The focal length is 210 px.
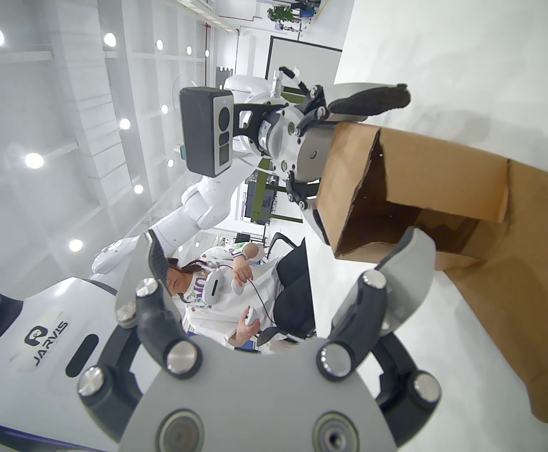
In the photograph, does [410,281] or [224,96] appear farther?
[224,96]

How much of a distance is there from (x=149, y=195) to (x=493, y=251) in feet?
20.216

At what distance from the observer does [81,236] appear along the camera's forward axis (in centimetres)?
382.1

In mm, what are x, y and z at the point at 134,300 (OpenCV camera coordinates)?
(-54, 34, 76)

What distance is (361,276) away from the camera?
0.076 m

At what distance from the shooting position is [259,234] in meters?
5.577

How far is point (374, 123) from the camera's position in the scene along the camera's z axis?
0.868ft

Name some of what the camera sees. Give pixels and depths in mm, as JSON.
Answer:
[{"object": "carton", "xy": [449, 170], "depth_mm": 101}]

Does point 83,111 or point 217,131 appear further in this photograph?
point 83,111

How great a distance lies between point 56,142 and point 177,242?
185.57 inches

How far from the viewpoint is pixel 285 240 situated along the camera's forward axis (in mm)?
1122

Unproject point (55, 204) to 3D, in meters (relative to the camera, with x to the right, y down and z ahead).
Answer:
(-3.978, -0.129, 3.417)

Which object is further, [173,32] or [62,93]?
[173,32]

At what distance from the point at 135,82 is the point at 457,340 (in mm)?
5764

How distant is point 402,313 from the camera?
71 millimetres

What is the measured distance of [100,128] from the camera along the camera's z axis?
12.759 feet

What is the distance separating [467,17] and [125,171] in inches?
227.56

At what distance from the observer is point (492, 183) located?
0.100 m
